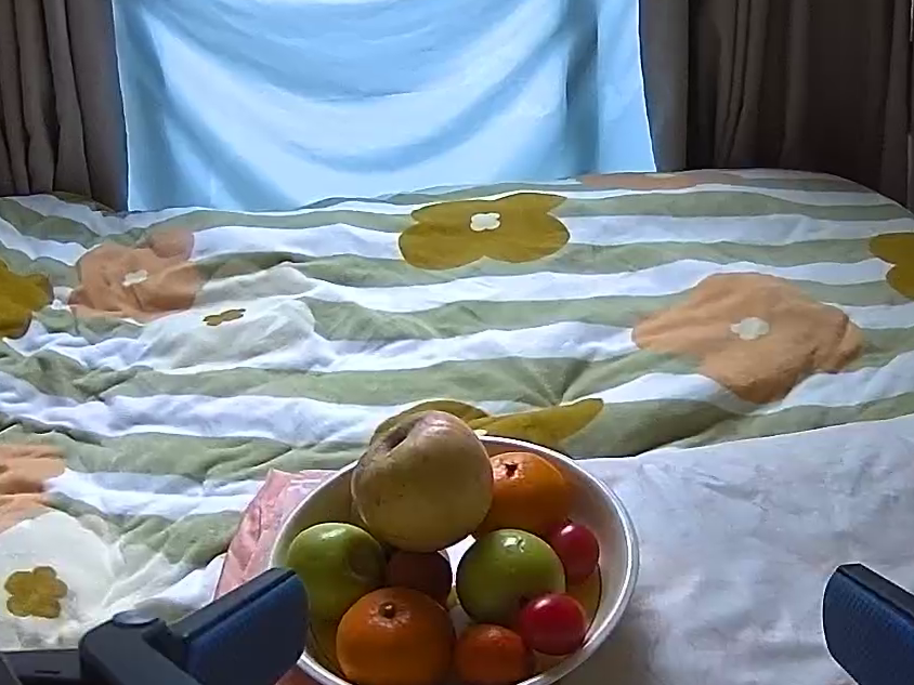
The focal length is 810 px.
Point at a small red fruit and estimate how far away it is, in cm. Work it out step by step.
Pixel: (553, 623)
Opposite edges: (525, 641), (583, 608)
Apparent size = √((583 - 525)² + (641 - 608)²) = 67 px
Actual size ≈ 3.1 cm
Depth = focal length · actual size / apparent size = 810 · 3.1 / 67 = 37.5 cm
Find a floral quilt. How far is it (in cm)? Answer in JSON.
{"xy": [29, 413], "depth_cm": 91.0}
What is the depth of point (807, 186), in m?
1.45
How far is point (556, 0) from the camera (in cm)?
153.5
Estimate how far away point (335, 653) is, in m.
0.39
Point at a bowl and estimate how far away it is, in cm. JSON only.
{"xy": [595, 506], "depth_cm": 45.6}
